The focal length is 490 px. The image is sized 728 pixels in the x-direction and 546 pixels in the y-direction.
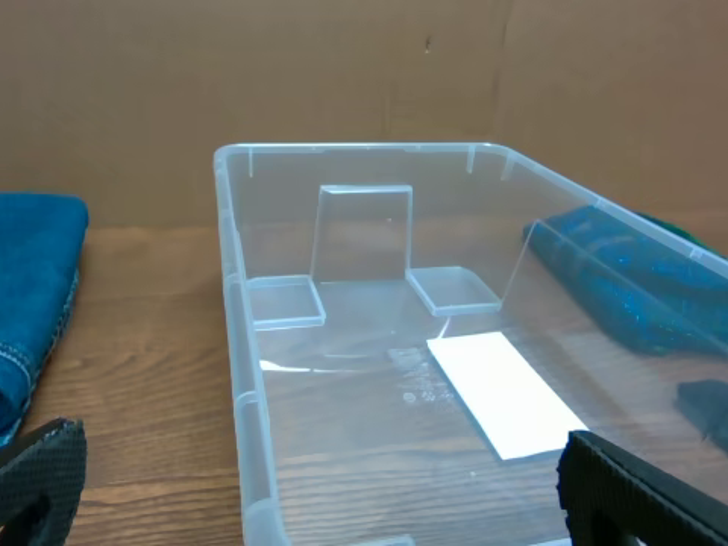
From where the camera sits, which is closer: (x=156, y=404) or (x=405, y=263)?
(x=156, y=404)

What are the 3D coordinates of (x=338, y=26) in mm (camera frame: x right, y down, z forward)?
(-28, -270, 538)

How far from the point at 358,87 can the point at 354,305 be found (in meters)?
0.275

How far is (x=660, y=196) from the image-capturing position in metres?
0.799

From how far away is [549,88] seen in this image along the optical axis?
0.653 m

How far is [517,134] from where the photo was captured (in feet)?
2.201

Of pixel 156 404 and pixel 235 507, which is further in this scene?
pixel 156 404

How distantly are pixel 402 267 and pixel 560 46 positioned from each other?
0.366m

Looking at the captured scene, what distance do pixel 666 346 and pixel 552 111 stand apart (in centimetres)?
42.4

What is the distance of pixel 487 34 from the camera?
1.951 ft

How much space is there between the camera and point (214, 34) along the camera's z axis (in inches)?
19.81

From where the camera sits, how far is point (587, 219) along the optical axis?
1.276 ft

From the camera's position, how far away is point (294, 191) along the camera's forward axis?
1.439ft

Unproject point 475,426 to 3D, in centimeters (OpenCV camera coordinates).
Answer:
(7.5, 10.5, 34.2)

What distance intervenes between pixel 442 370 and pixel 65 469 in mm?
327

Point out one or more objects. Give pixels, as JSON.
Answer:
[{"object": "container", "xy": [243, 349]}]

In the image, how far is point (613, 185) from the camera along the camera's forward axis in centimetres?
76.2

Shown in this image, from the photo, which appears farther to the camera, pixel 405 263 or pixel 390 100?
pixel 390 100
